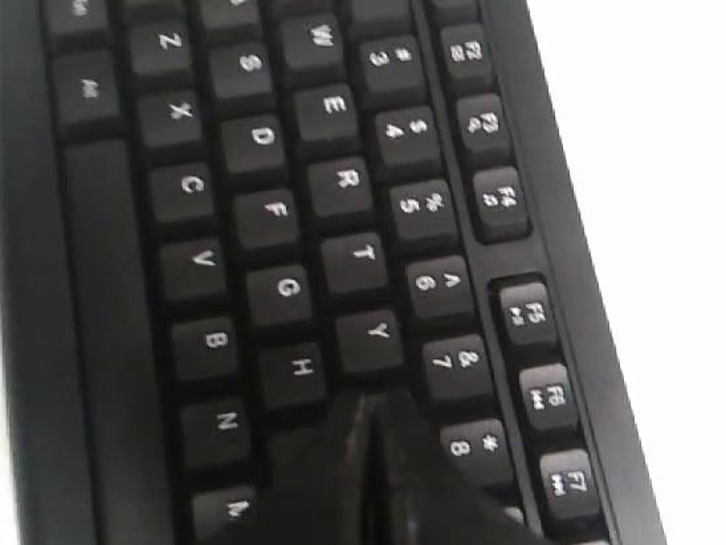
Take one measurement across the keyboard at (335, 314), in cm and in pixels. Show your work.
True span ≈ 14.2 cm
Edge pixels: (4, 318), (603, 312)
Apparent span = √((603 − 4)² + (318 − 312)²) = 599 px
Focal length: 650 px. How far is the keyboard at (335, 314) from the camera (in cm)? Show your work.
Distance = focal length × true span / apparent span = 650 × 14.2 / 599 = 15.4 cm
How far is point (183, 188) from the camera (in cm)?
15.7
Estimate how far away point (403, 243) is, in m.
0.15
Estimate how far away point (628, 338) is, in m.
0.17
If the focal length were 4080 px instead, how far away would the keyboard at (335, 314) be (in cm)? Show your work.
Distance = focal length × true span / apparent span = 4080 × 14.2 / 599 = 96.7 cm
